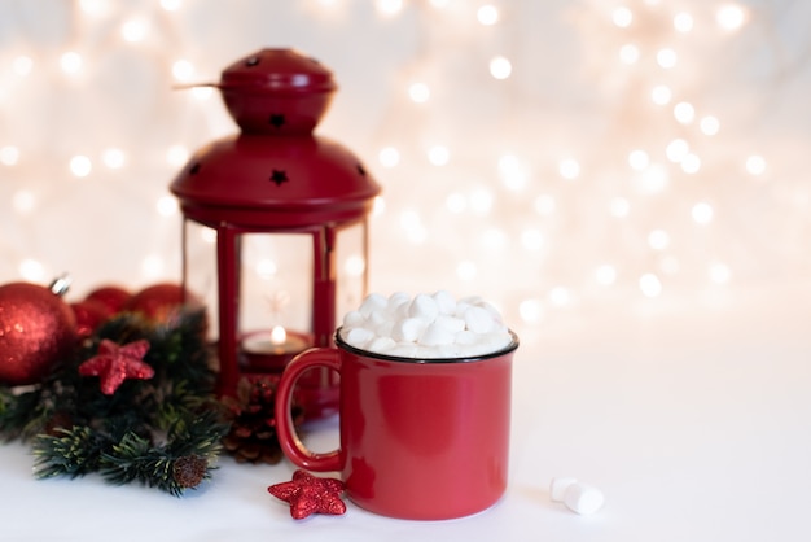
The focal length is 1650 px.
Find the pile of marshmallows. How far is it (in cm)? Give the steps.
Pixel: (425, 326)
Endpoints: (343, 323), (508, 329)
Size in the image = √((508 − 343)² + (329 − 323)²) = 165 px
True size ≈ 8.1 cm
Distance = focal length × true size / size in the image = 1650 × 8.1 / 165 = 81.0 cm
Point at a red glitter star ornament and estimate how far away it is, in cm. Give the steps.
Pixel: (118, 365)
Endpoints: (79, 374), (143, 358)
Size in the image = √((143 − 79)² + (374 − 358)²) = 66 px
True size ≈ 3.5 cm
Distance = focal length × true size / size in the image = 1650 × 3.5 / 66 = 87.5 cm
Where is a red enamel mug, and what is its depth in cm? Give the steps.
Pixel: (411, 429)
Endpoints: (276, 406), (507, 445)
Size in the image = √((507 − 276)² + (445 − 406)²) = 234 px
True size ≈ 11.4 cm
Distance = focal length × true size / size in the image = 1650 × 11.4 / 234 = 80.4 cm
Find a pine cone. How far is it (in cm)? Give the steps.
Pixel: (255, 422)
Endpoints: (251, 462), (259, 376)
Size in the image = √((259 − 251)² + (462 − 376)²) = 86 px
True size ≈ 4.6 cm
Distance = focal length × true size / size in the image = 1650 × 4.6 / 86 = 88.3 cm
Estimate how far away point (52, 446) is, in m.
0.86
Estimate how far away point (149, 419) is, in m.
0.91
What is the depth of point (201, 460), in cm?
83.7
